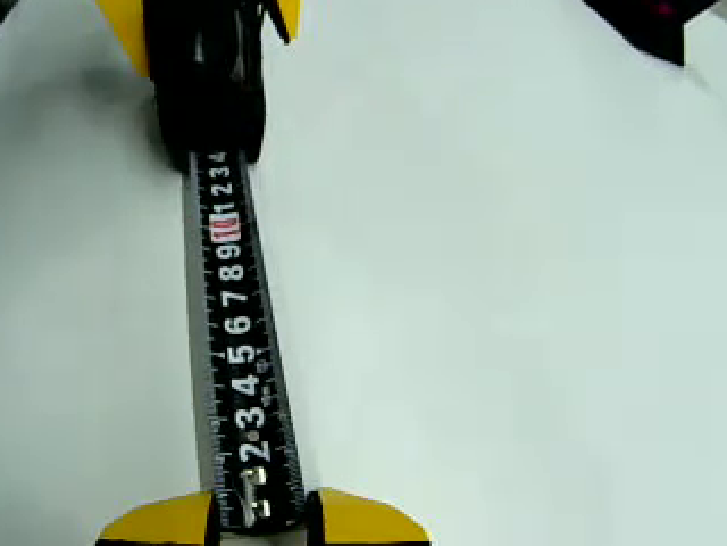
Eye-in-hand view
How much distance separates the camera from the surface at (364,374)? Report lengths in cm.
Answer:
15.2 cm from the camera.
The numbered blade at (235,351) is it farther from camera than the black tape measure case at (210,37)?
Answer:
No
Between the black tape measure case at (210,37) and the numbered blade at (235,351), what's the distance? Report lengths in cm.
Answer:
I'd say 12.1 cm.
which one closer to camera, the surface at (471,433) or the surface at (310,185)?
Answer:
It looks like the surface at (471,433) is nearer.
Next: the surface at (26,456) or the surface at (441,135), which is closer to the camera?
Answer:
Going with the surface at (26,456).
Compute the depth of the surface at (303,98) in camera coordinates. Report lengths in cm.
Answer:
23.0 cm or so.
